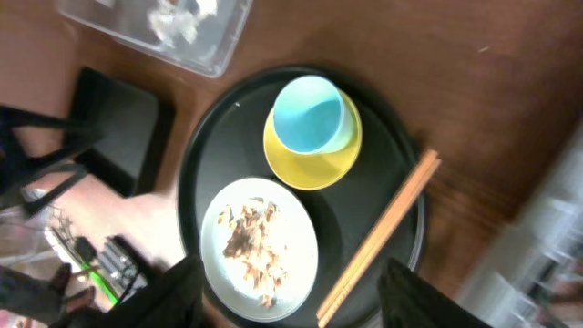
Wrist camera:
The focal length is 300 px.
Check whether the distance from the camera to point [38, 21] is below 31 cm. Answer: no
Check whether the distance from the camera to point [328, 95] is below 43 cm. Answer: yes
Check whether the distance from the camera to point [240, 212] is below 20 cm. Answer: no
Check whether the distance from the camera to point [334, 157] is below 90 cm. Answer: yes
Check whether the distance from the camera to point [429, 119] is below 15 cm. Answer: no
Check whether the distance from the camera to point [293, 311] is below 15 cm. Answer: no
